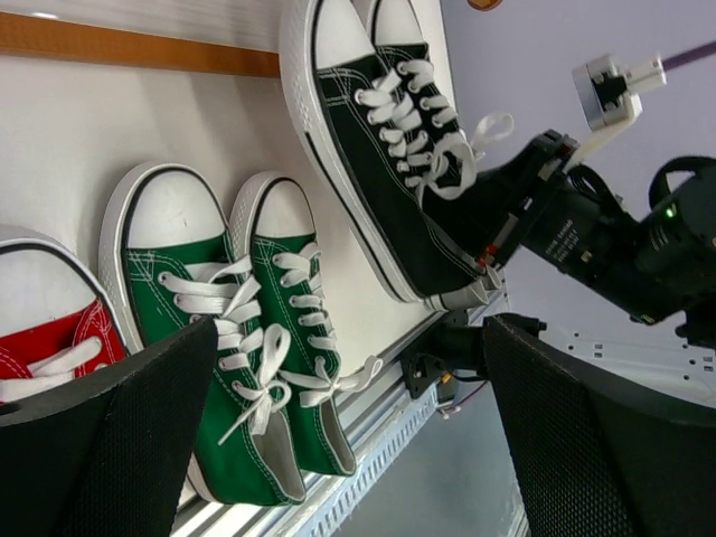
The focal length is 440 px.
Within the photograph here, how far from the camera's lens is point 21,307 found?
0.695 ft

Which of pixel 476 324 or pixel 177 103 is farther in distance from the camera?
pixel 476 324

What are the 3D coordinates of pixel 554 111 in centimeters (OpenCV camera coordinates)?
(33.4, -27.4, 74.7)

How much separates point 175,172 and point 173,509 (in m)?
0.23

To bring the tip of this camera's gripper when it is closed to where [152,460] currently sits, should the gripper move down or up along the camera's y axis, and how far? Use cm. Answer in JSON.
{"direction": "down", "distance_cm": 2.5}

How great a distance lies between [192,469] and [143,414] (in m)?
0.25

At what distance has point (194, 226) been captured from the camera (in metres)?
0.29

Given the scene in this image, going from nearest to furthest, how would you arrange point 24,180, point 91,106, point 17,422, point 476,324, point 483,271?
point 17,422
point 24,180
point 91,106
point 483,271
point 476,324

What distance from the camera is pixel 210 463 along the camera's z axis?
30.2 cm

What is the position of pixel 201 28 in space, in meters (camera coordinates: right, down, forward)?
(-0.126, -0.194, 0.348)

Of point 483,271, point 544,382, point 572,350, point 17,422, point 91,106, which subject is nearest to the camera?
point 17,422

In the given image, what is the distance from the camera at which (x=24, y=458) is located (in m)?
0.06

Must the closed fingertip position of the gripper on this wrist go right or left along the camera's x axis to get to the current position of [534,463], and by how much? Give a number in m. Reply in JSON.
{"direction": "right", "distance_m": 0.045}

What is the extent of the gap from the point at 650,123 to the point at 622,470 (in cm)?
77.9

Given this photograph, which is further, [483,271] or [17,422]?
[483,271]

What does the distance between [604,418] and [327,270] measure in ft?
1.29

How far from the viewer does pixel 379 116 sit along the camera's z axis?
12.08 inches

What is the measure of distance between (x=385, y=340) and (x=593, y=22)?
1.949 feet

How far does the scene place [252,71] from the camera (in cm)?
38.2

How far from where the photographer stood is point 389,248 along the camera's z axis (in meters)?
0.34

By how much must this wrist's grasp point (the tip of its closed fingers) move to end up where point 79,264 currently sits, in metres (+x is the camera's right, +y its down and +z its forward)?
(-0.151, -0.022, 0.091)

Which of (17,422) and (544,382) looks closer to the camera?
(17,422)

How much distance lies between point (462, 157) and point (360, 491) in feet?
1.25

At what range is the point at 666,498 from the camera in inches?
2.48

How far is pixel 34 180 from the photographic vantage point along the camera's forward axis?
254mm

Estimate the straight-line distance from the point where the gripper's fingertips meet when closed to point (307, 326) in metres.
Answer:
0.21

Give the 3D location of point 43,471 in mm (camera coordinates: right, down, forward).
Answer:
(-47, 30, 64)
